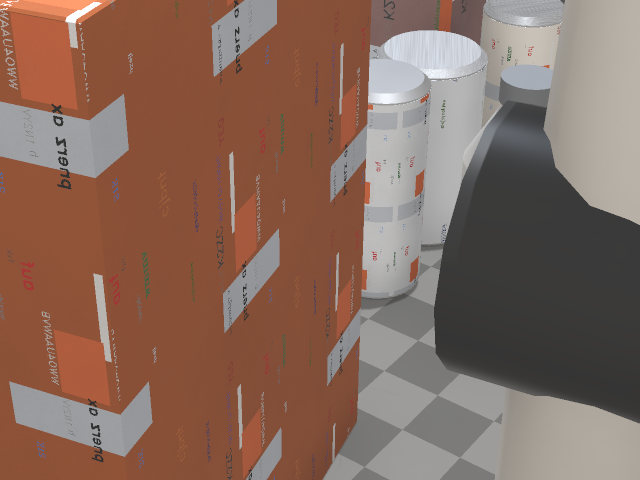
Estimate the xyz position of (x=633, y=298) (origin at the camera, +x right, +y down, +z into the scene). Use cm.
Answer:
(9.0, 1.7, 34.4)

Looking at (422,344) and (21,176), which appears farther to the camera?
(422,344)

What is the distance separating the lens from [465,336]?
375 mm

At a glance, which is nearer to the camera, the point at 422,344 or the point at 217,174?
the point at 217,174

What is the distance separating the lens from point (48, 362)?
0.359m

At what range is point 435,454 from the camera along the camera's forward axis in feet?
1.946

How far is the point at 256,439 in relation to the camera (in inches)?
18.72

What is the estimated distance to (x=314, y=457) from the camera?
21.88 inches

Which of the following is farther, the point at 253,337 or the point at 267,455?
the point at 267,455

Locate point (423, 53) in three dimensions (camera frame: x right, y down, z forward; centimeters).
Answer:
(6.1, -11.0, 70.7)

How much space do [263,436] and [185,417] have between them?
0.084 metres

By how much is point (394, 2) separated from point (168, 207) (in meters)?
0.445

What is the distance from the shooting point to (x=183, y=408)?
40.1cm

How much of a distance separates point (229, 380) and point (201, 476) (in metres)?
0.036

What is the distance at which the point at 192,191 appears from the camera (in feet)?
1.217

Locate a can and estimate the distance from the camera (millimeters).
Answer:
(394, 177), 656 millimeters

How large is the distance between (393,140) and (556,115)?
0.283 m

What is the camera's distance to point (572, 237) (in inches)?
13.86
